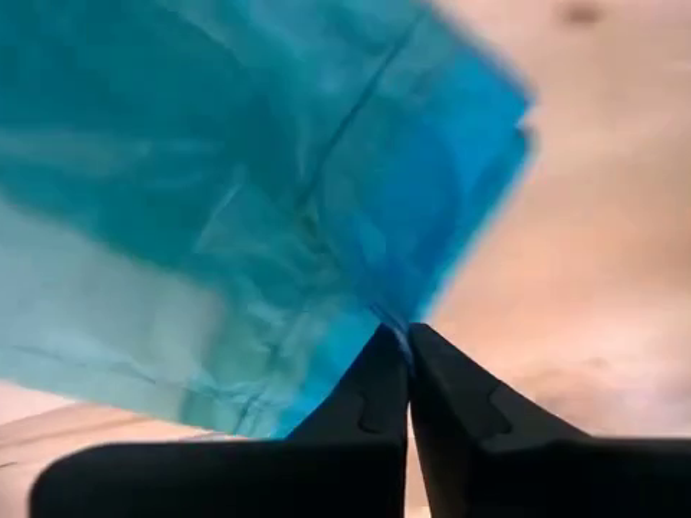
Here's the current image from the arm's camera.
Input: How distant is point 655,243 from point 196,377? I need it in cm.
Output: about 19 centimetres
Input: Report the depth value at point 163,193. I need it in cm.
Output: about 15 centimetres
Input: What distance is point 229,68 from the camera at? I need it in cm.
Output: about 14 centimetres
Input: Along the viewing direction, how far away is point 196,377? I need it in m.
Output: about 0.18 metres
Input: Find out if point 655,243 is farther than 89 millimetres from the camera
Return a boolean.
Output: true
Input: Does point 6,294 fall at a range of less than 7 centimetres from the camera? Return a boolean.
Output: false
